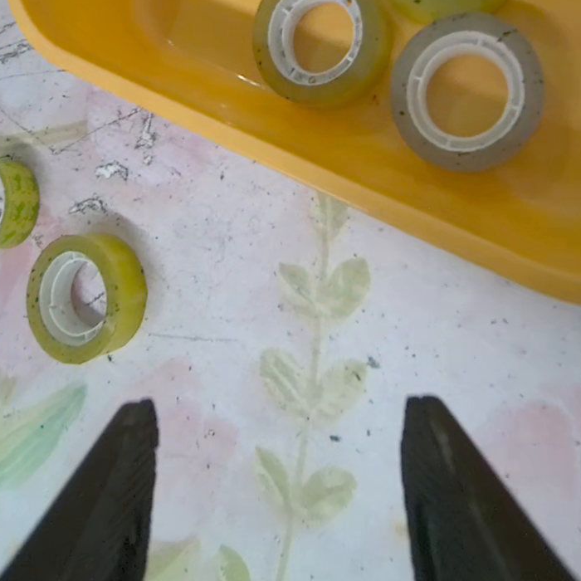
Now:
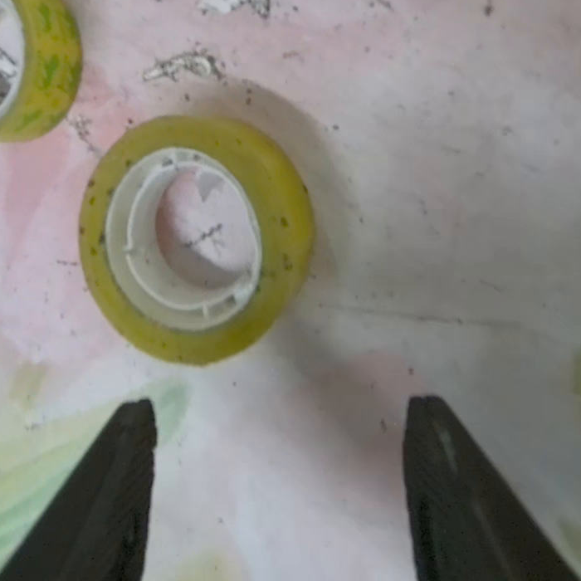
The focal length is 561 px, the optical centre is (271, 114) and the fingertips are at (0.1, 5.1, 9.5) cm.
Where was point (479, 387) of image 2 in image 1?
[220, 374]
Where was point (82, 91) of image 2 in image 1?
[39, 219]
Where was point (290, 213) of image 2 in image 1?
[122, 283]
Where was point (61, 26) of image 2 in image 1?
[27, 185]
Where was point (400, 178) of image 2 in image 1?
[185, 264]
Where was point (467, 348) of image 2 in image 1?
[214, 354]
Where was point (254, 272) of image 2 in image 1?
[106, 315]
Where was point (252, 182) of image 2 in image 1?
[103, 268]
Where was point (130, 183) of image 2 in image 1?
[52, 270]
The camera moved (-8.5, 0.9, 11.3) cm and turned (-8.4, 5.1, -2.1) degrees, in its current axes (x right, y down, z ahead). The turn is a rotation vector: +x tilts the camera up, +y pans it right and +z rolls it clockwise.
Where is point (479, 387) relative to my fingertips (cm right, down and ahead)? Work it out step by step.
In image 1: (220, 374)
Lens distortion: small
With the camera's turn undone = (220, 374) rotated by (8.4, -5.1, 2.1) degrees = (166, 280)
Shift in x = 166 - 479 = -313 px
Pixels from centre = 166 - 271 = -105 px
Depth = (focal length * move right - pixels from centre * move ahead) / shift = (561 * (-8.5) - (-105) * 11.3) / (-313) = (-4768.5 - (-1186.5)) / (-313) = -3582 / (-313) = 11.4 cm
Right of the camera ~ 4.2 cm
Down from the camera ~ 5.2 cm
Offset = (right, down, depth) - fingertips = (4.2, 5.2, 11.4) - (0.1, 5.1, 9.5) = (4.1, 0.1, 1.9) cm
Would the fingertips close on that exact spot? no
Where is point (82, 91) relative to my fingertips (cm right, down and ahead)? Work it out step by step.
In image 1: (39, 219)
Lens distortion: small
With the camera's turn undone = (39, 219) rotated by (8.4, -5.1, 2.1) degrees = (-20, 128)
Shift in x = -20 - 82 = -102 px
Pixels from centre = -20 - 271 = -291 px
Depth = (focal length * move right - pixels from centre * move ahead) / shift = (561 * (-8.5) - (-291) * 11.3) / (-102) = (-4768.5 - (-3288.3)) / (-102) = -1480.2 / (-102) = 14.5 cm
Right of the camera = (x - centre x) * depth / focal length = (82 - 271) * 14.5 / 561 = -4.9 cm
Down from the camera = (y - centre y) * depth / focal length = (91 - 114) * 14.5 / 561 = -0.6 cm
Offset = (right, down, depth) - fingertips = (-4.9, -0.6, 14.5) - (0.1, 5.1, 9.5) = (-5.0, -5.7, 5.0) cm
Would the fingertips close on that exact spot? no
